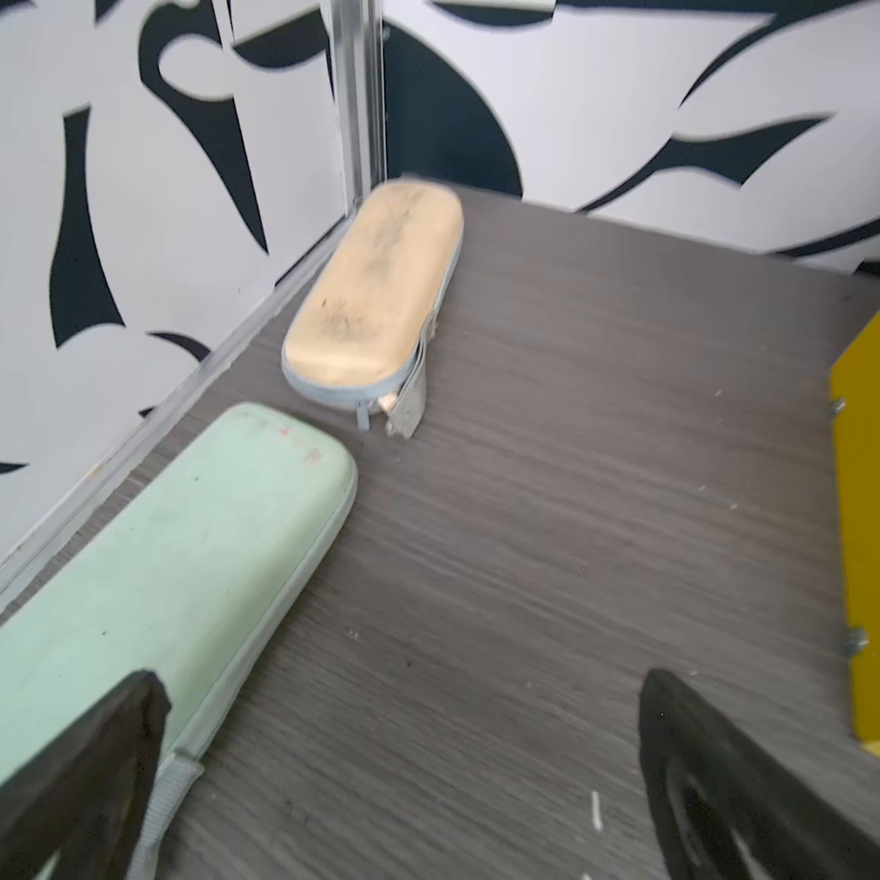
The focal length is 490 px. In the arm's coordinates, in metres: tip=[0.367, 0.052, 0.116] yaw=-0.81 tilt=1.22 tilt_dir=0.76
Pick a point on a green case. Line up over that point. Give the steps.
Green case: at (161, 580)
Going straight down, the gripper lands at: (392, 800)
Error right in the picture ≈ -0.081 m
Error up in the picture ≈ 0.055 m
Picture right, in the arm's axes = (cos(yaw), sin(yaw)) = (cos(-0.81), sin(-0.81)) = (0.689, -0.724)
Picture up, in the arm's axes = (-sin(yaw), cos(yaw)) = (0.724, 0.689)
Move = error right · picture right + error up · picture up = -0.081 · (0.689, -0.724) + 0.055 · (0.724, 0.689) = (-0.016, 0.097) m
Target = tip + move = (0.367, 0.052) + (-0.016, 0.097) = (0.351, 0.149) m
Distance to move = √((-0.016)² + 0.097²) = 0.098 m
Already lined up (within 0.02 m)? 0.098 ≥ 0.02, so no
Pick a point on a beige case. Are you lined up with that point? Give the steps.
Beige case: at (374, 298)
Going straight down, the gripper lands at: (392, 800)
Error right in the picture ≈ -0.007 m
Error up in the picture ≈ 0.204 m
Picture right, in the arm's axes = (cos(yaw), sin(yaw)) = (cos(-0.81), sin(-0.81)) = (0.689, -0.724)
Picture up, in the arm's axes = (-sin(yaw), cos(yaw)) = (0.724, 0.689)
Move = error right · picture right + error up · picture up = -0.007 · (0.689, -0.724) + 0.204 · (0.724, 0.689) = (0.143, 0.146) m
Target = tip + move = (0.367, 0.052) + (0.143, 0.146) = (0.510, 0.198) m
Distance to move = √(0.143² + 0.146²) = 0.204 m
Lined up (within 0.02 m)? 0.204 ≥ 0.02, so no
